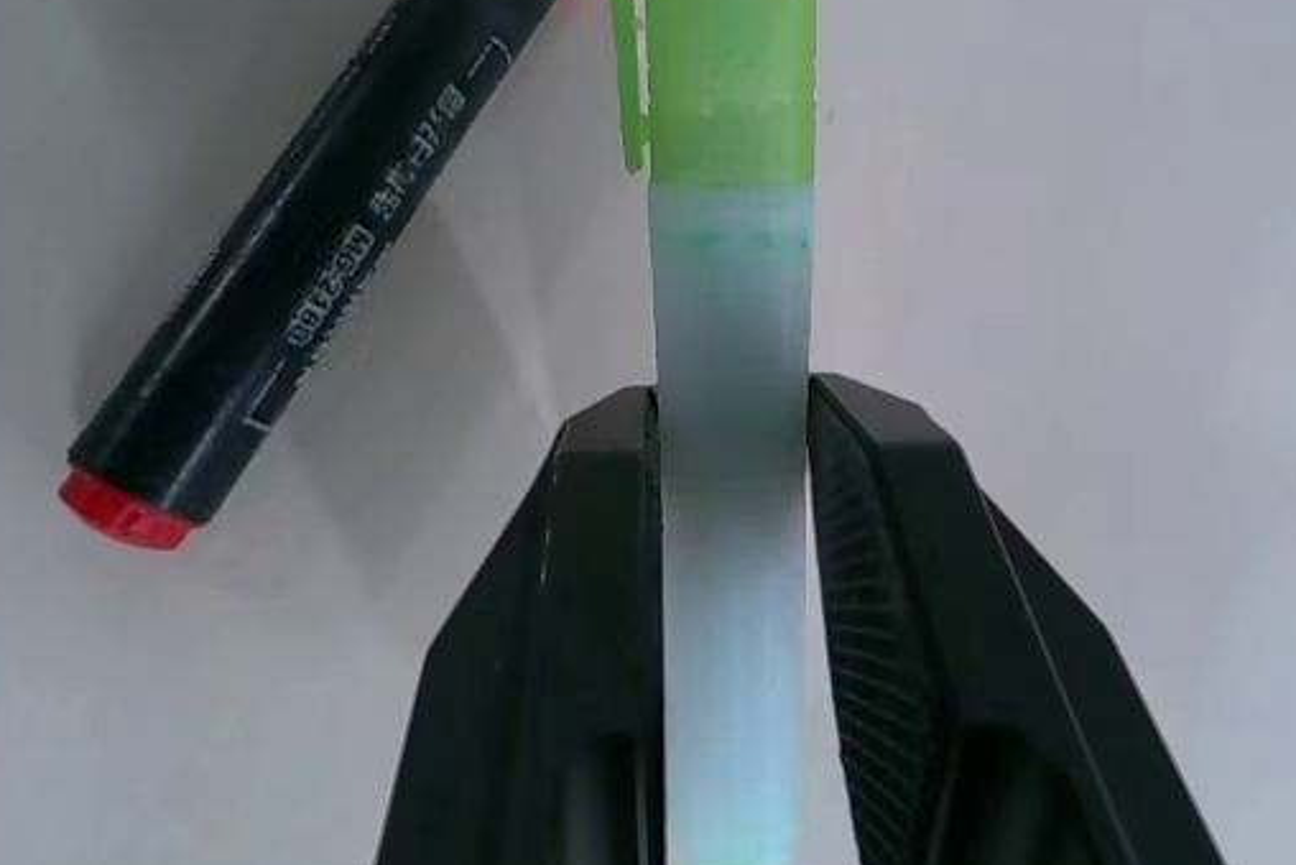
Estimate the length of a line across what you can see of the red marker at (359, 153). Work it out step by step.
True span ~ 1.8 cm
Endpoints: (307, 116), (423, 199)
Span in pixels = sqrt((423 - 307)**2 + (199 - 116)**2) = 143 px
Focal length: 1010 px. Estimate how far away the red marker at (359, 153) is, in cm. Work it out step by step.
Depth = focal length * true span / span in pixels = 1010 * 1.8 / 143 = 12.7 cm
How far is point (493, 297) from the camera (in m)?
0.147
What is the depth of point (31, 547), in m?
0.137
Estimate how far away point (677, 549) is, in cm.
9.9
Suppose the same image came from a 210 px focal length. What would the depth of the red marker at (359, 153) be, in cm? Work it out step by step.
Depth = focal length * true span / span in pixels = 210 * 1.8 / 143 = 2.6 cm
